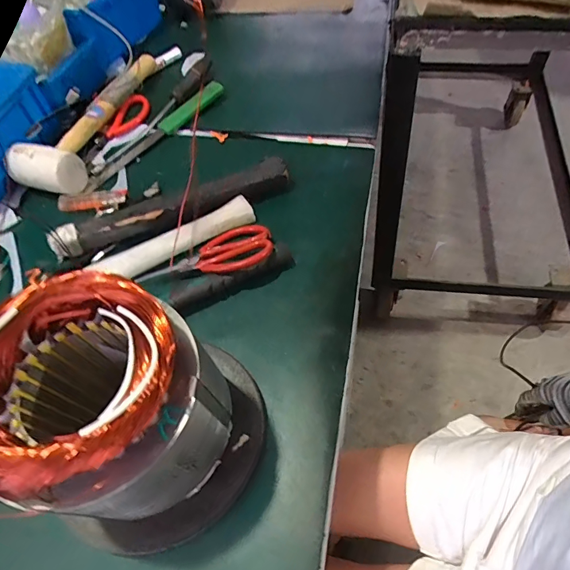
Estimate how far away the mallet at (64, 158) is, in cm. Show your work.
Edge pixels: (6, 172), (157, 67)
Actual size ≈ 26.9 cm
Size in the image = √((157 - 6)² + (172 - 67)²) = 184 px
Focal length ≈ 400 px
Depth = focal length · actual size / size in the image = 400 · 26.9 / 184 = 58.5 cm
